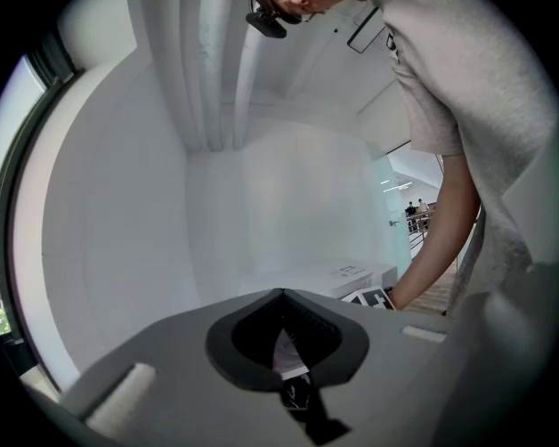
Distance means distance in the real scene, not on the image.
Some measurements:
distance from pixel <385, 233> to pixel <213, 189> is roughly 2.093 meters
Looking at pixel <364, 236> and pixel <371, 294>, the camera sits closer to pixel <371, 294>.
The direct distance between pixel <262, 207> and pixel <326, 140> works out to 1.166 meters.
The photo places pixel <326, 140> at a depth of 1.421 meters.
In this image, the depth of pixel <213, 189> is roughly 1.018 meters.
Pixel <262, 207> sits 1.112 meters from the camera.
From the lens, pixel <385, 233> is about 1.540 meters away.
